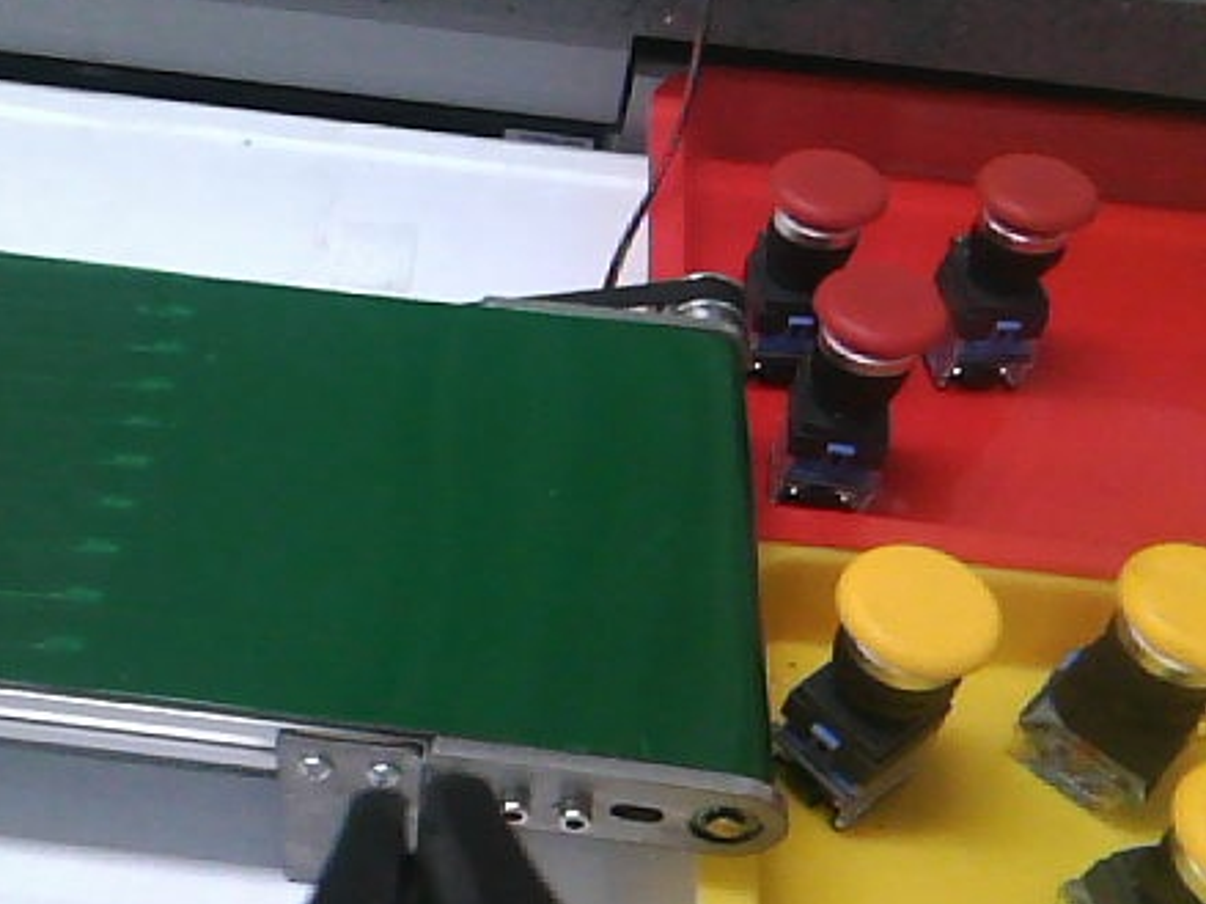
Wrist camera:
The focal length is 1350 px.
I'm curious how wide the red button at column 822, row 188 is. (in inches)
1.4 in
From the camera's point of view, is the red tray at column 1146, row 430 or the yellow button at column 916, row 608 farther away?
The red tray
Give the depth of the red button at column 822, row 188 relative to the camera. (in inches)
16.8 in
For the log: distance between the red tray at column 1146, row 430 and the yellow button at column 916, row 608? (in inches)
8.3 in
